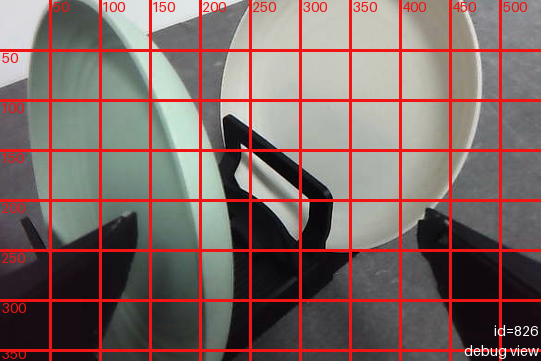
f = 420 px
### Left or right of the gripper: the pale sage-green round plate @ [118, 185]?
Left

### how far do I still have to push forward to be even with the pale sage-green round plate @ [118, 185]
8.2 centimetres

